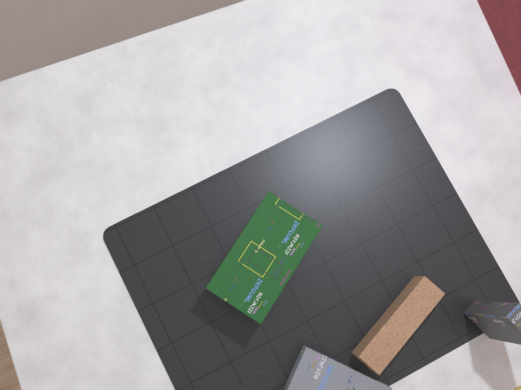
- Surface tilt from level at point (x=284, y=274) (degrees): 0
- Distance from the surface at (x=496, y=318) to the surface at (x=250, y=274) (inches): 12
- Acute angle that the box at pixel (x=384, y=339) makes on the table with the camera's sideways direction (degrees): 49
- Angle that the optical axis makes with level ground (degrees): 80
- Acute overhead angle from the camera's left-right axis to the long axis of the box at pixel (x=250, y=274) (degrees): 57
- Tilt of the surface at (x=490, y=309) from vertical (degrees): 0
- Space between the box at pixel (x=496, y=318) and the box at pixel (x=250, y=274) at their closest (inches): 9
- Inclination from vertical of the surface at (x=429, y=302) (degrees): 90
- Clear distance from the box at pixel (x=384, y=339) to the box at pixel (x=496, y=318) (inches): 2
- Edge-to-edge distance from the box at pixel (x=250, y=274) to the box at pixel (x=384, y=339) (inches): 5
